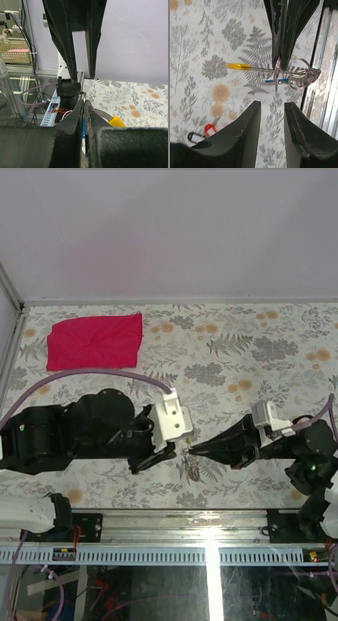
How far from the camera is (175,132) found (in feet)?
1.65

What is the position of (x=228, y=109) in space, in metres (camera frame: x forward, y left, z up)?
(0.483, 0.055, -0.058)

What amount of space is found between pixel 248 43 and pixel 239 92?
112 mm

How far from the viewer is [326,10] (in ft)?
1.51

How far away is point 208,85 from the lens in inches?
19.58

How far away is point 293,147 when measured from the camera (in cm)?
8.4

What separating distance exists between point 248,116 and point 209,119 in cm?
39.6

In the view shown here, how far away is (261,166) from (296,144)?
0.41 m

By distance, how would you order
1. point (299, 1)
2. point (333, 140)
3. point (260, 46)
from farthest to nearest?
point (260, 46), point (299, 1), point (333, 140)

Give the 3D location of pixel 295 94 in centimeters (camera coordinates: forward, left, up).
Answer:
(45.7, -9.0, -2.3)

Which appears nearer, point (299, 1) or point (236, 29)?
point (299, 1)

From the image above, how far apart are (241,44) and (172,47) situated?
0.17 meters

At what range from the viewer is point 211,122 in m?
0.49

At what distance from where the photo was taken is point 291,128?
97mm

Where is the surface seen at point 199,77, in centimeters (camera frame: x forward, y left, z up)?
(50.3, 12.4, 1.5)

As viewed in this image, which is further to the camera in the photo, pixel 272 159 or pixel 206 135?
pixel 206 135

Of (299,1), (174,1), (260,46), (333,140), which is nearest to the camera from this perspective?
(333,140)

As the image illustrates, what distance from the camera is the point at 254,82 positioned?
18.79 inches

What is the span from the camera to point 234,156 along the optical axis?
0.06m

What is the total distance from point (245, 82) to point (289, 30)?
0.34 m

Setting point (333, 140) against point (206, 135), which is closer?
point (333, 140)

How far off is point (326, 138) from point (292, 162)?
2.1cm

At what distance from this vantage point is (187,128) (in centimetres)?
49.8
